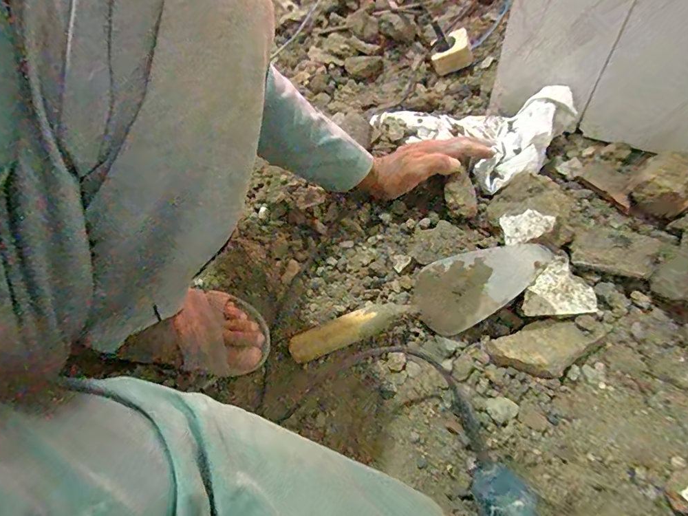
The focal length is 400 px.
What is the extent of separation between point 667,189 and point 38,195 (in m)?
0.681

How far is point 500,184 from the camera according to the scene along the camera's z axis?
550mm

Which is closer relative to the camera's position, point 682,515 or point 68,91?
point 68,91

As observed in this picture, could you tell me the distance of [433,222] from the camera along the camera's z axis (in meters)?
0.526

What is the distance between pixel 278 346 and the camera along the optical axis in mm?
506

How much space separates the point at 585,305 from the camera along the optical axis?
475mm

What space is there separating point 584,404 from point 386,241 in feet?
0.991

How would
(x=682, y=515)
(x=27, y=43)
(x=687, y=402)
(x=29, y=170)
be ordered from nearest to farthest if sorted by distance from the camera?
(x=27, y=43) → (x=29, y=170) → (x=682, y=515) → (x=687, y=402)

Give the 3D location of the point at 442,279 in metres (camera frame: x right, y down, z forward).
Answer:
(0.121, 0.027, 0.489)

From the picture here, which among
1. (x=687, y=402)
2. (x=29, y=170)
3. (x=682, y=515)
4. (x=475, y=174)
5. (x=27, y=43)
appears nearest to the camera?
(x=27, y=43)

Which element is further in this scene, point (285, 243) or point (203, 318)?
point (285, 243)

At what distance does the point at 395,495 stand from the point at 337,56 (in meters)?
0.735

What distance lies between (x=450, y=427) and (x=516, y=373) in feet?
0.323

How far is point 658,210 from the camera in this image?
0.538 m

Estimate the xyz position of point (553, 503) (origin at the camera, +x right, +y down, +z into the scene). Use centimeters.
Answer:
(21.7, 25.5, 41.0)

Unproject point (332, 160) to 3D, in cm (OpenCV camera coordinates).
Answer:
(-1.3, -12.1, 49.7)

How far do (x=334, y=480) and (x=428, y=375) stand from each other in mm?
209

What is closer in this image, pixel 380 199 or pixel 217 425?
pixel 217 425

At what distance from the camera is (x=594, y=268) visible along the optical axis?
1.611 feet

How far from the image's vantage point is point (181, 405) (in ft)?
0.815

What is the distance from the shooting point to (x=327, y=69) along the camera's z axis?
76.5 centimetres

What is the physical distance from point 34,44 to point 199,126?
9.1 centimetres

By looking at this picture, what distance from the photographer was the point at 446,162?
49.5 centimetres
